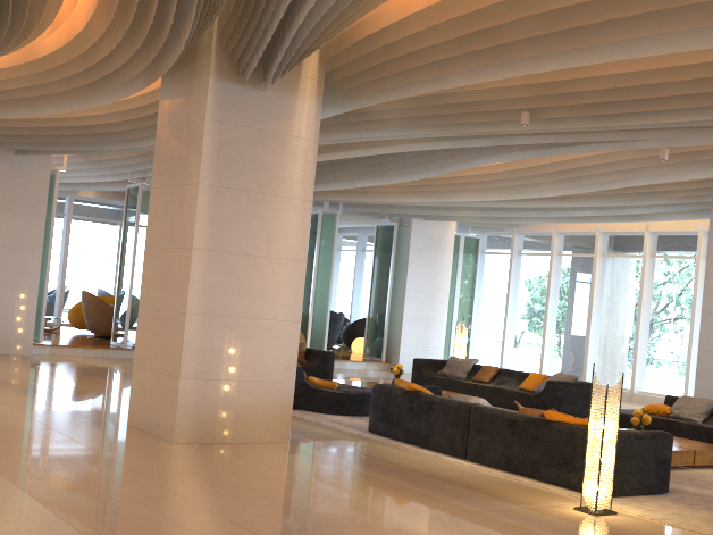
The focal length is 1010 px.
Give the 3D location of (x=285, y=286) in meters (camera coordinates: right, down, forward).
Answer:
(-0.71, 0.20, 10.36)

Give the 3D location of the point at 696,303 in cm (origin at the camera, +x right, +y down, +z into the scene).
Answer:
(653, 69, 1884)

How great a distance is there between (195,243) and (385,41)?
265 centimetres

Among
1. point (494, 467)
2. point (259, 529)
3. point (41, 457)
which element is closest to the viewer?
point (259, 529)

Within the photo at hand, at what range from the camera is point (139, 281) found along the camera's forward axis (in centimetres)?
2052

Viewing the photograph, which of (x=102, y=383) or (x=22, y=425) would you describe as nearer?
(x=22, y=425)

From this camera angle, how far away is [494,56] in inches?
328

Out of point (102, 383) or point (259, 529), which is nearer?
point (259, 529)

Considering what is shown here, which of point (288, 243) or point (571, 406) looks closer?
point (288, 243)

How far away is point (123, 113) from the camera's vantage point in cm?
1472

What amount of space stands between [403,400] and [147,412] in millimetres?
2722

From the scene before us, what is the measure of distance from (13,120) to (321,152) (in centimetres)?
530

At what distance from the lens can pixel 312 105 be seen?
1049 cm

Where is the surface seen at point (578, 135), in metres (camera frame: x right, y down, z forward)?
(2.45, -1.45, 10.97)

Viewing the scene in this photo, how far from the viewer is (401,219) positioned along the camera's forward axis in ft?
76.3

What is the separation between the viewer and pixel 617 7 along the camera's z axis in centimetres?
697

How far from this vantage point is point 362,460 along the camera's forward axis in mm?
9675

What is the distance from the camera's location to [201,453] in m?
9.32

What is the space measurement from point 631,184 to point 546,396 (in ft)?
11.6

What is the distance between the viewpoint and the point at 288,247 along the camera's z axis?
10382mm

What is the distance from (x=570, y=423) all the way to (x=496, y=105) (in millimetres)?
3551

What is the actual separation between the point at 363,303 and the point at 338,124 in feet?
55.4

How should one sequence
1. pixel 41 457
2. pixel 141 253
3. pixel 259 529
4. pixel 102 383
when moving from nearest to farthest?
pixel 259 529, pixel 41 457, pixel 102 383, pixel 141 253
